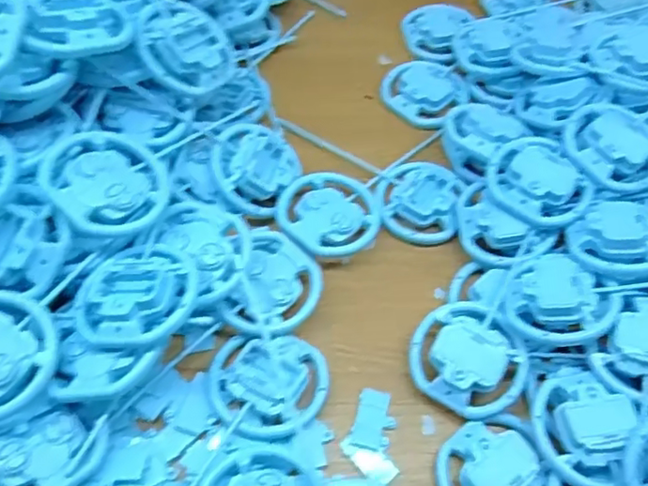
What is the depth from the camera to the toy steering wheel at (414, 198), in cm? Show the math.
Opposite edges: (374, 188), (463, 188)
Real span across the line of sight ≈ 9.6 cm
Span in the image = 463 - 374 = 89 px
Focal length ≈ 610 px
Distance from the camera = focal length * real span / span in the image = 610 * 9.6 / 89 = 65.8 cm
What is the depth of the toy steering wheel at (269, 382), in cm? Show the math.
Opposite edges: (207, 388), (330, 388)
Real span across the line of sight ≈ 10.7 cm
Span in the image = 330 - 207 = 123 px
Distance from the camera = focal length * real span / span in the image = 610 * 10.7 / 123 = 53.1 cm
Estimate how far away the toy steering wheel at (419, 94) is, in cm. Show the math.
Opposite edges: (379, 94), (470, 94)
Real span across the line of sight ≈ 11.1 cm
Span in the image = 470 - 379 = 91 px
Distance from the camera = focal length * real span / span in the image = 610 * 11.1 / 91 = 74.4 cm
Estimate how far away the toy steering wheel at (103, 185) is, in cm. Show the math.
Opposite edges: (37, 183), (170, 183)
Real span across the line of sight ≈ 11.8 cm
Span in the image = 170 - 37 = 133 px
Distance from the camera = focal length * real span / span in the image = 610 * 11.8 / 133 = 54.1 cm
